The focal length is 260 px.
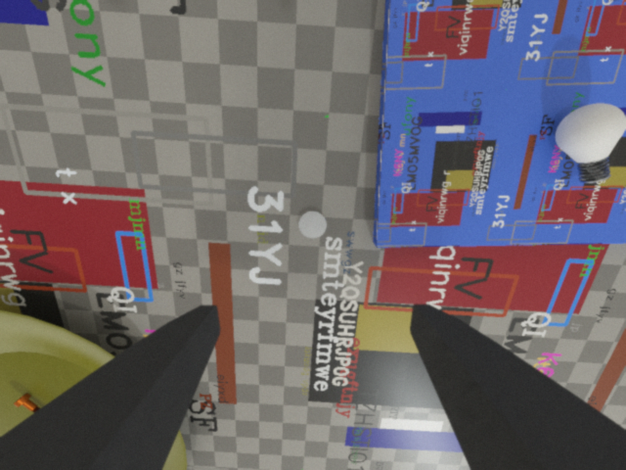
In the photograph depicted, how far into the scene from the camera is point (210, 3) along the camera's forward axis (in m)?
0.14

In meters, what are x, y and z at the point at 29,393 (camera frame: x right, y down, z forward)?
(-0.241, 0.134, 0.220)

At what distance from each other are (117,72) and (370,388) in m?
0.28

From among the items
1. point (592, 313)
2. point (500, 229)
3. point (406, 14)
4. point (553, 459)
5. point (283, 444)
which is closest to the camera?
point (553, 459)

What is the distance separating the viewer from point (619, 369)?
21.0 cm

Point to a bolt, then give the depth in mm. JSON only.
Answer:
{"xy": [26, 402], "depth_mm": 216}

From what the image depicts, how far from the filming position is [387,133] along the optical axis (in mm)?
146

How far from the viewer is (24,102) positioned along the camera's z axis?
0.15 metres

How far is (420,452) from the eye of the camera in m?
0.24

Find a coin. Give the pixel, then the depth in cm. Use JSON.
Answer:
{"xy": [312, 224], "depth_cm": 17.3}

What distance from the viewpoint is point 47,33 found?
0.471 feet

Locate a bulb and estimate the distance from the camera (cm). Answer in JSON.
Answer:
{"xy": [591, 139], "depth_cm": 12.5}

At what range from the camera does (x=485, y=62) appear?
13.5 cm

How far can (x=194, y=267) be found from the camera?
0.612ft

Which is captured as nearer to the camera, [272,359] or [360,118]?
[360,118]

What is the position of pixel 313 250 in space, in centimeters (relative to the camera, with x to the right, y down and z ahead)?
(0.0, 1.1, 18.1)

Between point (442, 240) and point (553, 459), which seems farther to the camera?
point (442, 240)

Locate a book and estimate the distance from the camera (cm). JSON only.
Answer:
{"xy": [496, 122], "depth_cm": 14.4}

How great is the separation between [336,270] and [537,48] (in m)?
0.16

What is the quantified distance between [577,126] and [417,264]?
109mm

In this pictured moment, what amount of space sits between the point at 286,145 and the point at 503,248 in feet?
0.53
